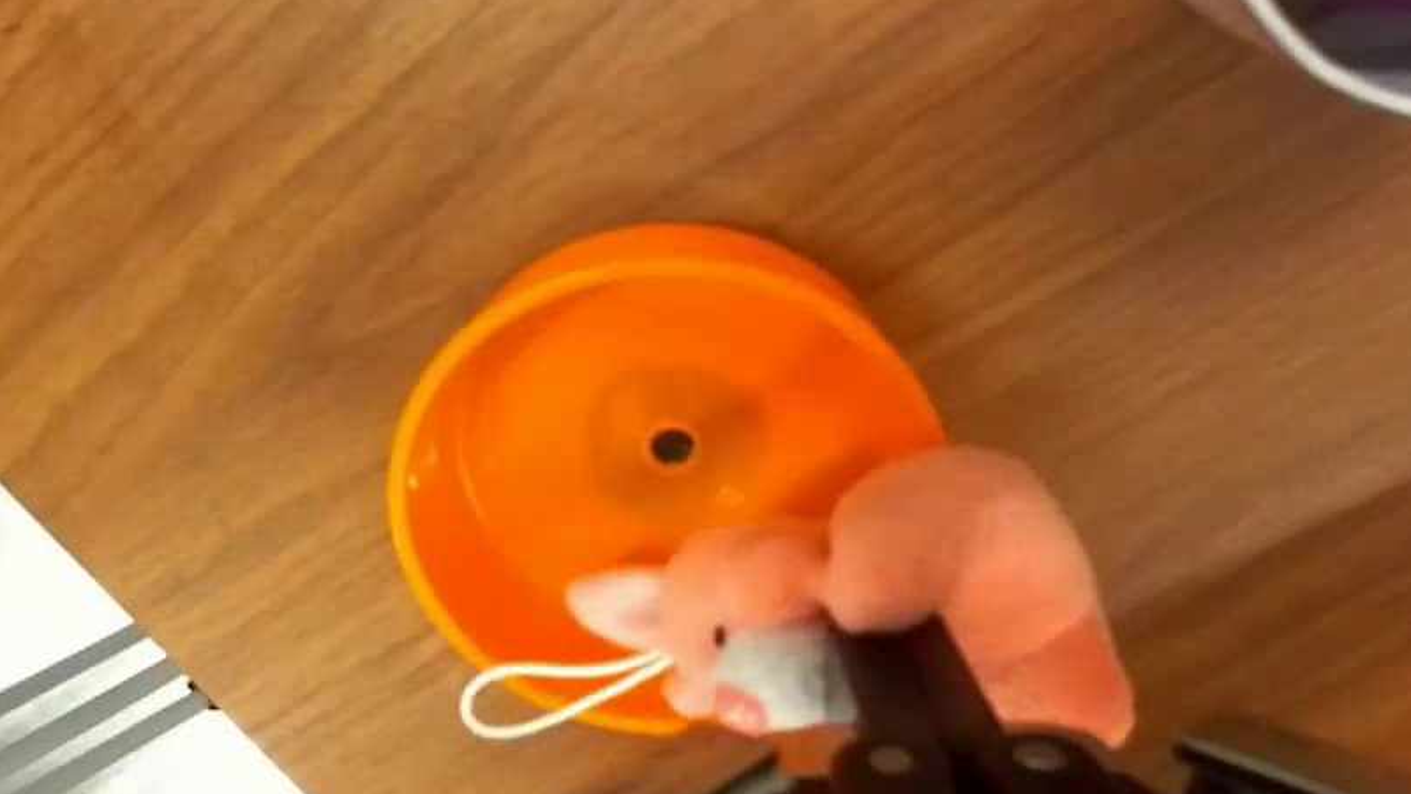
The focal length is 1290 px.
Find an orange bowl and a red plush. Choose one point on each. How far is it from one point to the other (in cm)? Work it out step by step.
Orange bowl: at (605, 330), depth ~ 21.2 cm
Red plush: at (983, 553), depth ~ 16.6 cm
Difference across the image ~ 6.3 cm
Depth difference = 21.2 - 16.6 = 4.6 cm
Distance = sqrt(difference across the image**2 + depth difference**2) = sqrt(6.3**2 + 4.6**2) = 7.8 cm
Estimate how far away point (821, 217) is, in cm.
20.9
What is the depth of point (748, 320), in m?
0.208
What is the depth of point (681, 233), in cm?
20.2
